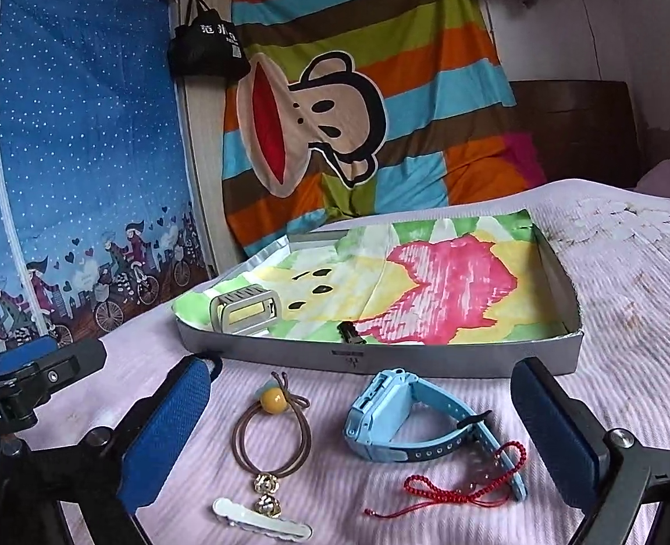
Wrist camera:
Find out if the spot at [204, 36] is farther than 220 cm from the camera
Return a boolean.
false
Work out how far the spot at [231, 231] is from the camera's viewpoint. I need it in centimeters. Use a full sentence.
The z-distance from the camera to the spot at [231, 231] is 154.4 cm.
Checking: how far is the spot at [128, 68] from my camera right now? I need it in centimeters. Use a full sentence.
Measured from the camera, the spot at [128, 68] is 90.3 cm away.
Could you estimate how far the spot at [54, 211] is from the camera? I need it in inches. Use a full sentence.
Seen from the camera, the spot at [54, 211] lies at a depth of 28.5 in.
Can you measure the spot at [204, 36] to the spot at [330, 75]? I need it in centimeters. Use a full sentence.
distance from the spot at [204, 36] to the spot at [330, 75] is roughly 62.7 cm
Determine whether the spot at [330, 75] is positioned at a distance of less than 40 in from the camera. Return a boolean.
false
